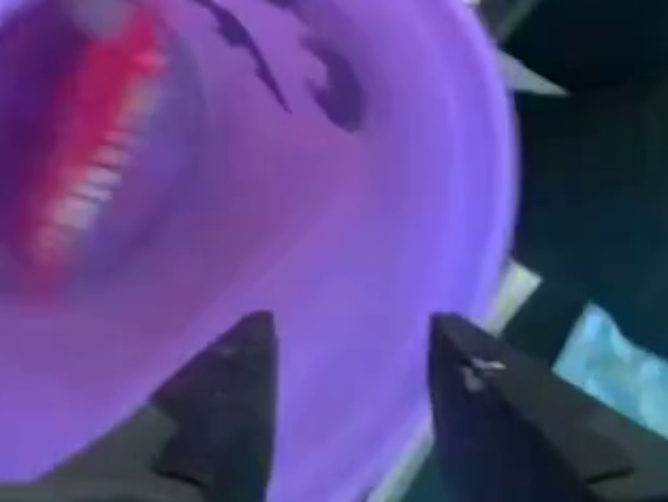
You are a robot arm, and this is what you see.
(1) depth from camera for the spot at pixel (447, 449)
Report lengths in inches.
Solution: That's 3.7 inches.
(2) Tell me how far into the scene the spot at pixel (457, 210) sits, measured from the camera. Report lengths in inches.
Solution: About 6.8 inches.
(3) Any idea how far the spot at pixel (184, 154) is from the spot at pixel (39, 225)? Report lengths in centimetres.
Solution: About 5.2 centimetres.
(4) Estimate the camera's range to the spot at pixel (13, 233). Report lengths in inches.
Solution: 8.1 inches, roughly.
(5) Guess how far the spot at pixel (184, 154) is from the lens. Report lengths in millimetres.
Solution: About 230 millimetres from the camera.
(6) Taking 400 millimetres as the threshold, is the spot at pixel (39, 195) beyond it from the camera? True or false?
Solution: False
